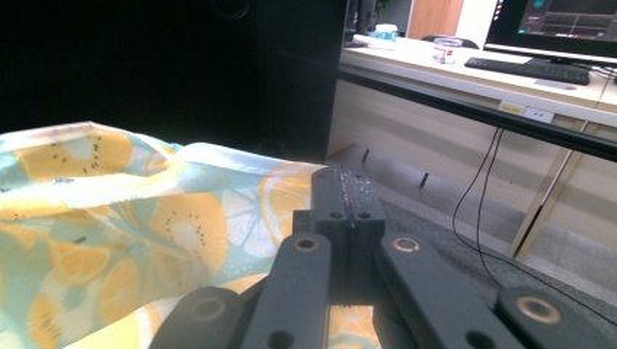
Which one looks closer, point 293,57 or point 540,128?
point 540,128

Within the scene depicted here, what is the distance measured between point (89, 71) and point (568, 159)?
1.560 m

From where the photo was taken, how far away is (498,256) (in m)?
1.381

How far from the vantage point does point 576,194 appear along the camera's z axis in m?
1.137

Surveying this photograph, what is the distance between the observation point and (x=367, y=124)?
1.657 metres

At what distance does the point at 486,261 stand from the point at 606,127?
0.666 m

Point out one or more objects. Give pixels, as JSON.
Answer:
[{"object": "cloth", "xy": [108, 218]}]

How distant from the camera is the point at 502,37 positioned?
1.441 m

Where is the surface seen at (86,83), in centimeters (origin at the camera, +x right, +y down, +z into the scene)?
(-62.0, -25.3, 87.9)

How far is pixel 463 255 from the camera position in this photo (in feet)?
4.588

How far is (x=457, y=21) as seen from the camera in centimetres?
220.6

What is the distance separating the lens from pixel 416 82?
1353 millimetres

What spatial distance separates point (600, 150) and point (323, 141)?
0.917 meters

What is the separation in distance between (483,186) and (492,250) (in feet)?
0.991

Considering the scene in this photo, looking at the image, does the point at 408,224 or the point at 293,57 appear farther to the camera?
the point at 408,224

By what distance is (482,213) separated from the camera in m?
1.611

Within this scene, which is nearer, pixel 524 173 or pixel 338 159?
pixel 524 173

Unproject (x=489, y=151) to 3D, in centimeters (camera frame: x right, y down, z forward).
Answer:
(74.2, -9.0, 128.6)
